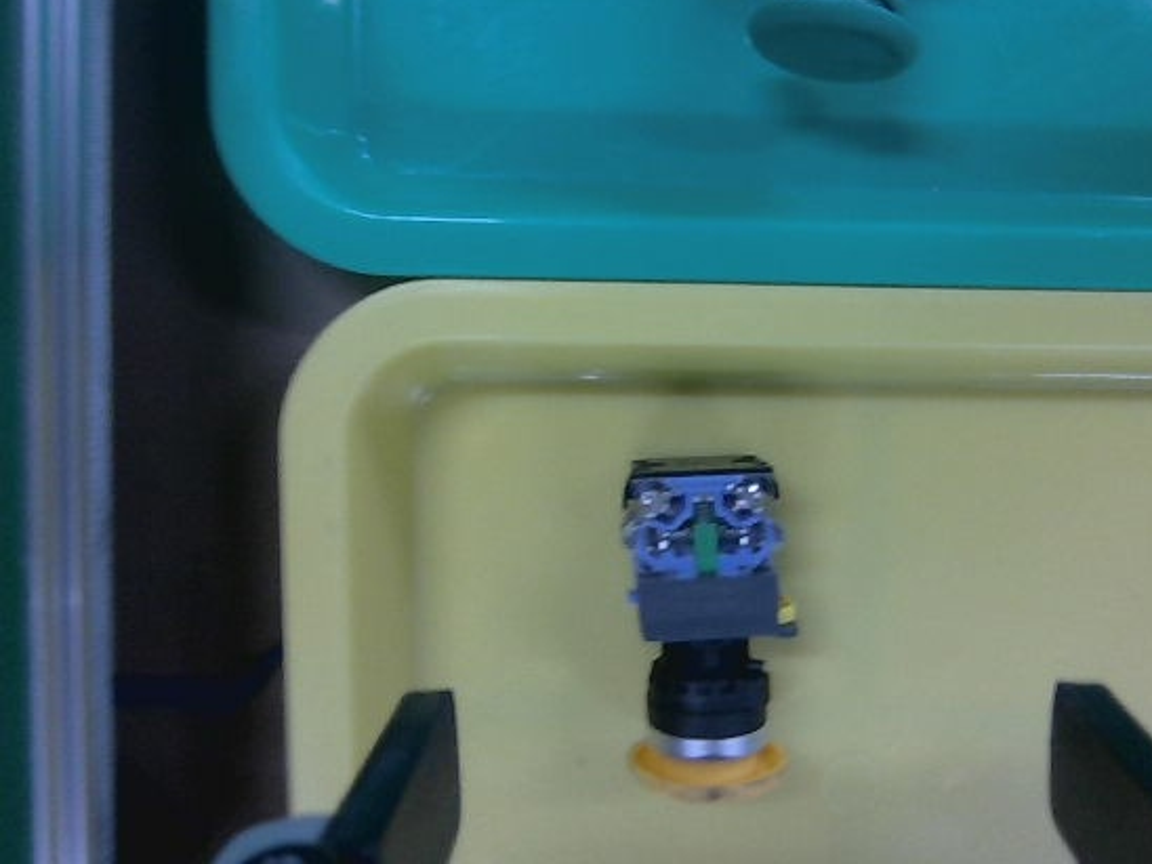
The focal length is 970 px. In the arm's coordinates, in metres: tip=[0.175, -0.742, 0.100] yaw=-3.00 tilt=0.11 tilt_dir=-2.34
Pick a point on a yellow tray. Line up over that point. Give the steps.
Yellow tray: pixel (1043, 486)
Going straight down, the gripper lands at: (709, 615)
Offset right in the image ≈ 0.092 m
Offset up in the image ≈ 0.021 m
Image right, in the arm's axes = (cos(yaw), sin(yaw)) = (cos(-3.00), sin(-3.00)) = (-0.990, -0.141)
Image up, in the arm's axes = (-sin(yaw), cos(yaw)) = (0.141, -0.990)
Move = offset right × image right + offset up × image up = 0.092 × (-0.990, -0.141) + 0.021 × (0.141, -0.990) = (-0.088, -0.034) m
Target = tip + move = (0.175, -0.742) + (-0.088, -0.034) = (0.087, -0.776) m
Length of the move = √((-0.088)² + (-0.034)²) = 0.094 m
Lined up already (within 0.02 m)? 0.094 ≥ 0.02, so no
